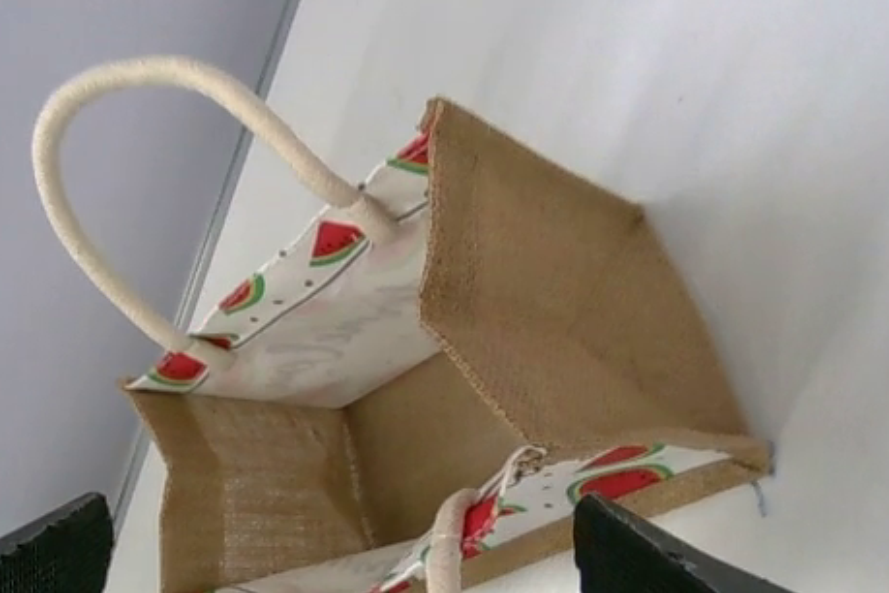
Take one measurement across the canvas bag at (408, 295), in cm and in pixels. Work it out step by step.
True span ≈ 23.5 cm
Edges: (158, 364), (651, 230)
Apparent span = √((651 − 158)² + (364 − 230)²) = 511 px
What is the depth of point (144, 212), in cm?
68.2
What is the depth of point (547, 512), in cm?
34.5
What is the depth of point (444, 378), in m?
0.42
